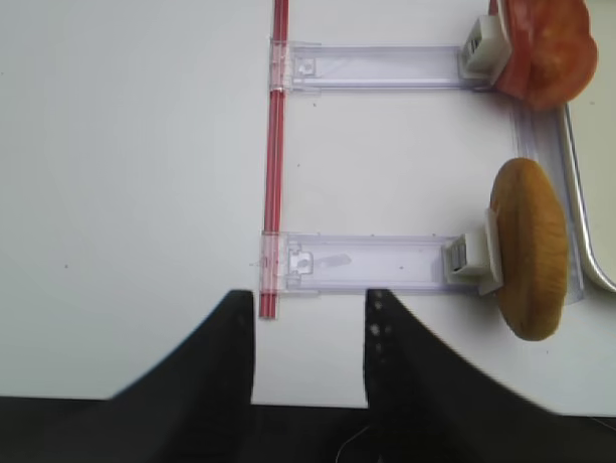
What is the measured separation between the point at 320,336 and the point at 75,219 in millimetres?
175

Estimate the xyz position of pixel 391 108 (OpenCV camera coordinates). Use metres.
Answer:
(0.058, -0.085, 0.338)

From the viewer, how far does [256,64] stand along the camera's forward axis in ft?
1.145

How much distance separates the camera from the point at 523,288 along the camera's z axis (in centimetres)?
23.1

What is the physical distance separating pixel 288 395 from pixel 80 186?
191 mm

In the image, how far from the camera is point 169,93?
1.131 ft

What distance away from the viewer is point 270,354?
0.297 meters

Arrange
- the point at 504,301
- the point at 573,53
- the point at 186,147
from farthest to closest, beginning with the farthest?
1. the point at 186,147
2. the point at 573,53
3. the point at 504,301

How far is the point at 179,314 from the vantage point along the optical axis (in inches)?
11.98

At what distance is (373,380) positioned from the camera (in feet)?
0.355

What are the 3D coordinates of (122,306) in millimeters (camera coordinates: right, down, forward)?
(-114, 46, 307)

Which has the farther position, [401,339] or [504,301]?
[504,301]

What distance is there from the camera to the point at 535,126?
330 mm

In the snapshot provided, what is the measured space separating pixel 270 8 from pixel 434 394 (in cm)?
34.7

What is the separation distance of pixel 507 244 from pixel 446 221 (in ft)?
0.231

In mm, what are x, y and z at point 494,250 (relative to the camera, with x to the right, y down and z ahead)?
(96, 9, 255)

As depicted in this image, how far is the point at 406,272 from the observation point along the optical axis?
0.308 meters

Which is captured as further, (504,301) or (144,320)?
(144,320)

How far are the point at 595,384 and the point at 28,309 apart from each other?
34.0 cm

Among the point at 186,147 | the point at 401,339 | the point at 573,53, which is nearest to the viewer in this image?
the point at 401,339

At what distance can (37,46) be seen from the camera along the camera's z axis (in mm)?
357

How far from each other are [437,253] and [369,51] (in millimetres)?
152

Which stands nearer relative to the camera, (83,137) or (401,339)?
(401,339)
